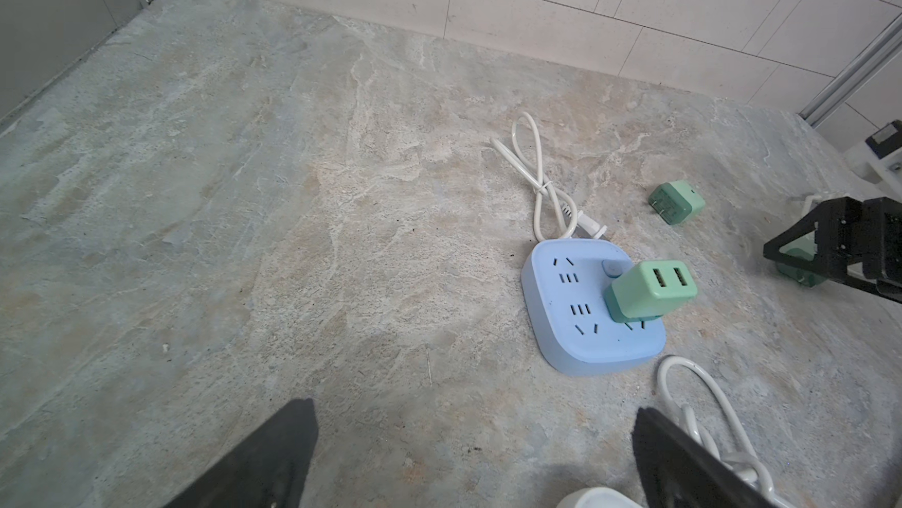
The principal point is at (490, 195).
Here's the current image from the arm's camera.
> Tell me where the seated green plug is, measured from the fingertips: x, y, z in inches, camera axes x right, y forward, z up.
4.4, 5.1, 0.3
